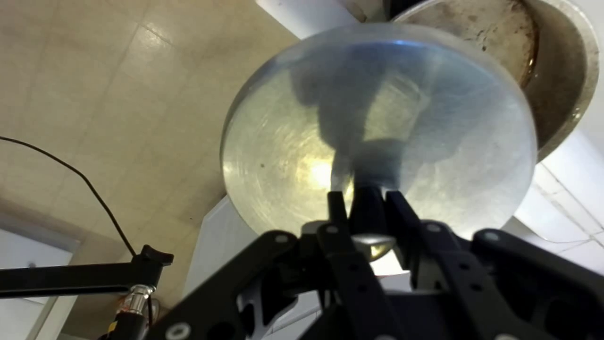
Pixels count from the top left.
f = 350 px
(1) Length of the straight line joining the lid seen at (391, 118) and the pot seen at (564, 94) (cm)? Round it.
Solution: roughly 16 cm
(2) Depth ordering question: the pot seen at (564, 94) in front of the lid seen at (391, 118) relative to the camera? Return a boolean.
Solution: false
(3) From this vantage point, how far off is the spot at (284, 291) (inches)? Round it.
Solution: roughly 5 in
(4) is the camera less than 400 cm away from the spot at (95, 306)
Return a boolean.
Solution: true
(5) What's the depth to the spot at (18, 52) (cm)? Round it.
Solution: roughly 120 cm
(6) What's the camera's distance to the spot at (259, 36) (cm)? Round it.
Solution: roughly 115 cm
